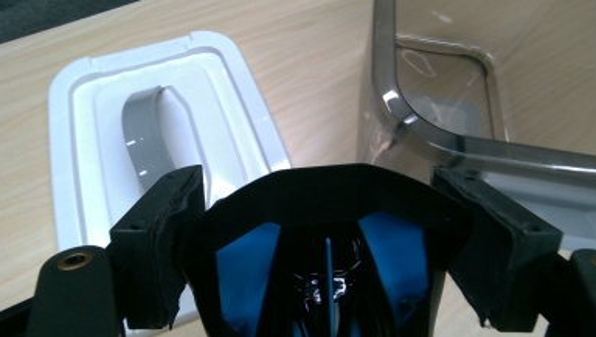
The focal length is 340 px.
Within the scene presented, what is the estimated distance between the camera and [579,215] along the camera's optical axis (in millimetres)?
152

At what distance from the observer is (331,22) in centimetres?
34.7

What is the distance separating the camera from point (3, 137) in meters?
0.264

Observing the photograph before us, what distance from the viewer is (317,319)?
82 mm

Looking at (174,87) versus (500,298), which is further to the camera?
(174,87)

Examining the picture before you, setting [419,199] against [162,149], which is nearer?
[419,199]

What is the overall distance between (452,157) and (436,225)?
0.199ft

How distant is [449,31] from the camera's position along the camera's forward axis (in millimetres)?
350

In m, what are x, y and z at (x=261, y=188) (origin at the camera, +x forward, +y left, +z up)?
(0.072, 0.008, -0.004)

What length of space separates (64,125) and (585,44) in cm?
49.9

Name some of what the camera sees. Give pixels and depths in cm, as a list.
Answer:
- glossy bag [323,249]: 8.1 cm

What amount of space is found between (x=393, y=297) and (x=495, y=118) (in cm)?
27.6

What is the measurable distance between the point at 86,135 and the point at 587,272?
0.306 m

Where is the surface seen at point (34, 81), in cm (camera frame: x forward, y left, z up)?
(29.2, 23.5, 7.8)

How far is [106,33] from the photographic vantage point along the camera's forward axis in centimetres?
32.4

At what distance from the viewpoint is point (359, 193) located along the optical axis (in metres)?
0.073

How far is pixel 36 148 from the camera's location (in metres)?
0.261

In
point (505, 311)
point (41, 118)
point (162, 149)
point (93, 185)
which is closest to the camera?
point (505, 311)
